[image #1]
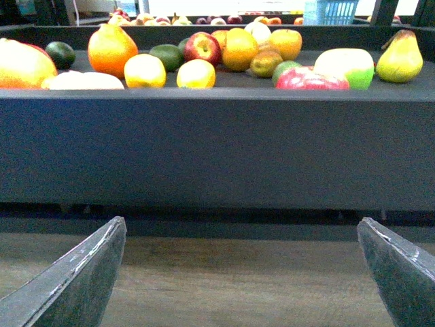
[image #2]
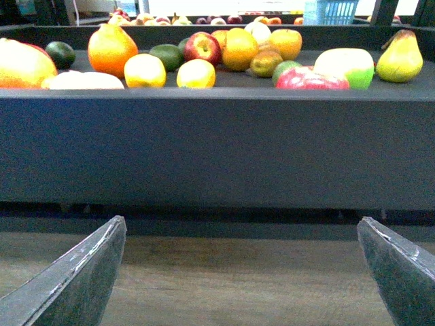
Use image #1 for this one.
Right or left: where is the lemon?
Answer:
Left.
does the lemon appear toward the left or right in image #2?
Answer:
Left.
